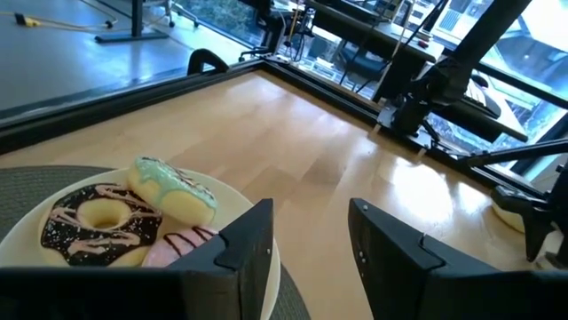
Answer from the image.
- From the TCP, which is closer: the pink donut at pixel [173, 249] or the chocolate sprinkled donut at pixel [98, 223]?
A. the chocolate sprinkled donut
B. the pink donut
- B
- How much lateral travel brings the tool tip in line with the green-iced donut at pixel [173, 188]?
A. 10 centimetres right
B. 10 centimetres left
- B
- find the forward offset of the green-iced donut at pixel [173, 188] from the fingertips along the tool axis
A. 5 centimetres
B. 3 centimetres
C. 10 centimetres
D. 1 centimetre
- C
